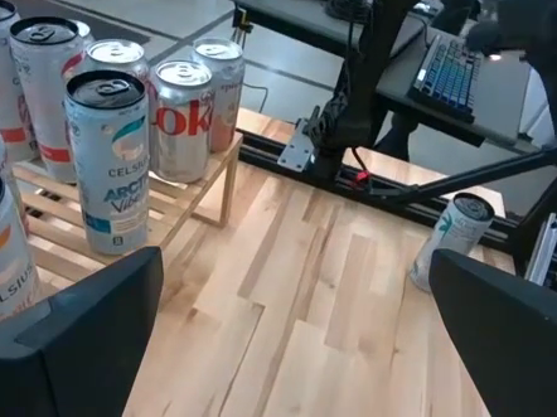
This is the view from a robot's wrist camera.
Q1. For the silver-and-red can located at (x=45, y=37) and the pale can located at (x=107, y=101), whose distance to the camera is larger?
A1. The silver-and-red can

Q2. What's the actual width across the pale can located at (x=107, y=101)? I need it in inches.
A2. Around 2.1 in

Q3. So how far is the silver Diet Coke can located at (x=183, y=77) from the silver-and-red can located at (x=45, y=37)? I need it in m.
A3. Around 0.119 m

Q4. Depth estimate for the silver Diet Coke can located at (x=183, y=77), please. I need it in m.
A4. Around 0.390 m

